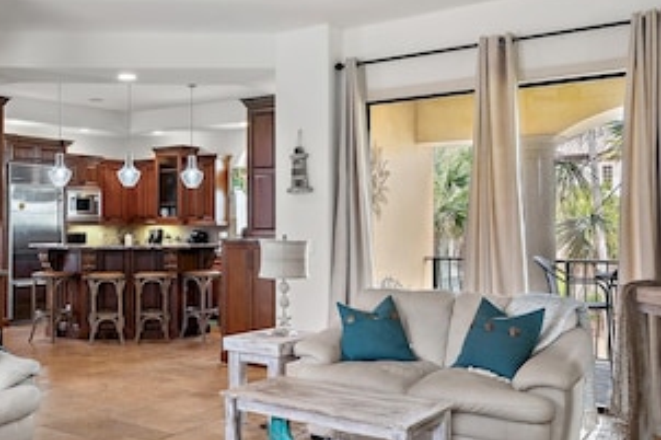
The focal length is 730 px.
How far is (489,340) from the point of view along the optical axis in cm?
434

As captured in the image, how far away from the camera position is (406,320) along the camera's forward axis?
4800 millimetres

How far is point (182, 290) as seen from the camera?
8.84 m

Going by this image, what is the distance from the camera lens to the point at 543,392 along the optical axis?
12.9 ft

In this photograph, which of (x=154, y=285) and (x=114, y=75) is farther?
(x=154, y=285)

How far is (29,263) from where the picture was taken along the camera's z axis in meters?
10.0

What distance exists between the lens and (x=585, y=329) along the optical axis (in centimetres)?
444

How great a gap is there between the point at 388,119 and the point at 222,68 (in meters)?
2.27

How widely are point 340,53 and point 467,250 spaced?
2036 mm

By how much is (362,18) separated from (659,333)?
3229 mm

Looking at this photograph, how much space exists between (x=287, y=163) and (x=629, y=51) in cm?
267

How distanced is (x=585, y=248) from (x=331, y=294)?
11.3 feet

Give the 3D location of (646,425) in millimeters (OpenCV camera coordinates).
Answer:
(1920, 1291, 4941)

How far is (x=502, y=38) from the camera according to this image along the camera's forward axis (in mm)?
5847

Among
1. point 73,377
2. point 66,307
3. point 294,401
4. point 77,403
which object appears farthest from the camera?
point 66,307

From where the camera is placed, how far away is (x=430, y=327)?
4.73 m

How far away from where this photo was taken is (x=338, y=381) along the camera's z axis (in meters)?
4.15

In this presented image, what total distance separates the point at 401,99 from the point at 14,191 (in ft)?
20.1

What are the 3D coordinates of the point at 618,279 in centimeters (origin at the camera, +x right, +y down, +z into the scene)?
(187, 41, 533)

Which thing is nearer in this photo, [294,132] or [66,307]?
[294,132]

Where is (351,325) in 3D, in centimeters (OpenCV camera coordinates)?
(11, 66, 466)

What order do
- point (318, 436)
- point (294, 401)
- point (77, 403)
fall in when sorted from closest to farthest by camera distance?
point (294, 401) < point (318, 436) < point (77, 403)
